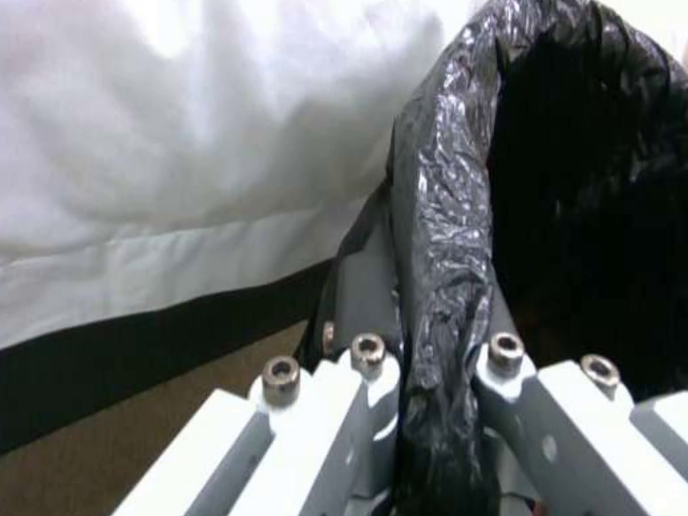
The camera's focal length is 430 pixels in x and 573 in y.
1. So how much further back is the spot at (x=347, y=180) than the spot at (x=314, y=101), then (cm)? No need to be exact. Reply in plain English.
Subtracting the depth of the spot at (x=314, y=101) from that of the spot at (x=347, y=180) gives 6 cm.
2. So how much further back is the spot at (x=568, y=33) than the spot at (x=407, y=158), then (cm)? No need to be exact. Reply in plain English.
Subtracting the depth of the spot at (x=407, y=158) from that of the spot at (x=568, y=33) gives 3 cm.
3. So how much further back is the spot at (x=667, y=80) than the spot at (x=139, y=174), then (cm)? No need to be exact. Reply in plain English.
Subtracting the depth of the spot at (x=139, y=174) from that of the spot at (x=667, y=80) gives 3 cm.
